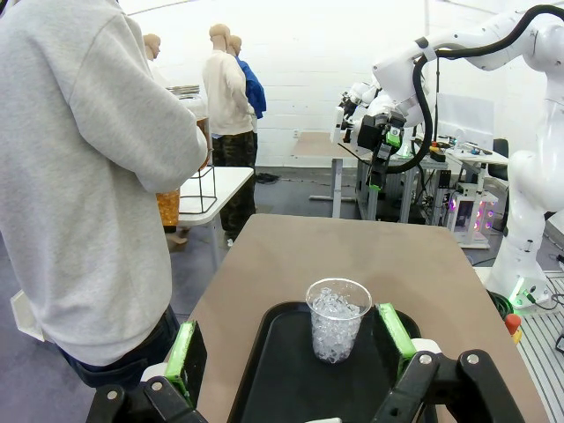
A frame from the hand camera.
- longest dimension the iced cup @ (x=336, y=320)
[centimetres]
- 11.8 centimetres
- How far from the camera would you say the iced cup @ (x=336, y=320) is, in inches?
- 15.3 inches
